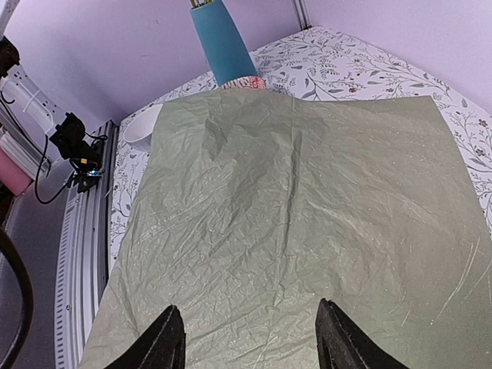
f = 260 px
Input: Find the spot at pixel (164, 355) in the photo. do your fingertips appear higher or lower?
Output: higher
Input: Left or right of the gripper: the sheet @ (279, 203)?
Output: right
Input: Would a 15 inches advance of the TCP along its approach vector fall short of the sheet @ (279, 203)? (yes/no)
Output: no
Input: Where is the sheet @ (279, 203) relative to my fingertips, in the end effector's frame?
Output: right: 1.6 inches, then down: 3.3 inches, then forward: 9.4 inches
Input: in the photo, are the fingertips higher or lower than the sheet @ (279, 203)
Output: lower
